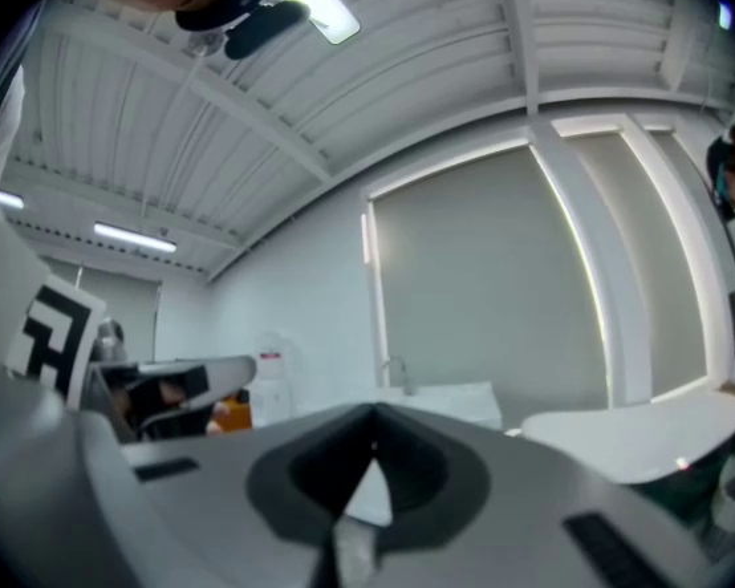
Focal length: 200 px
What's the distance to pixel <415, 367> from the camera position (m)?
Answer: That's 1.40 m.
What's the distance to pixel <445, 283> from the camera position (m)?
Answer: That's 1.41 m.
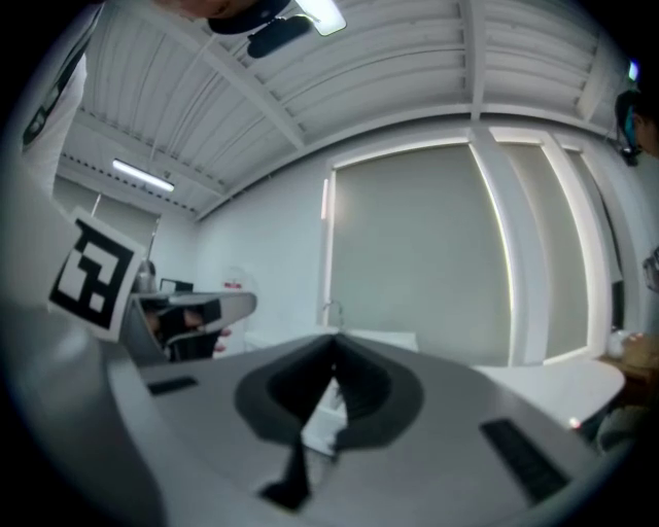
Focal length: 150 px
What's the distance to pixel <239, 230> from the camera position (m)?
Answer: That's 2.22 m.
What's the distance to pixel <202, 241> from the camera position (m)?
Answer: That's 3.17 m.
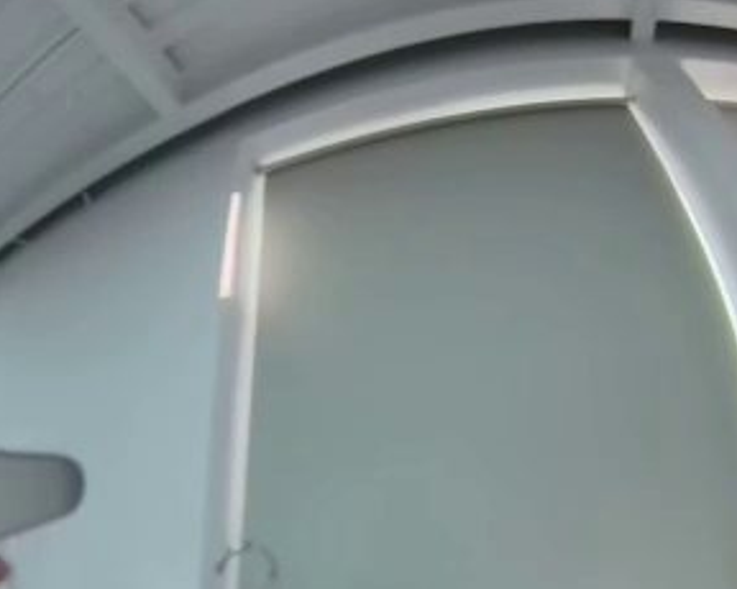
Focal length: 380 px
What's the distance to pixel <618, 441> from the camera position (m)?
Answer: That's 0.90 m.
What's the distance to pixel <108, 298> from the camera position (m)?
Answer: That's 1.41 m.
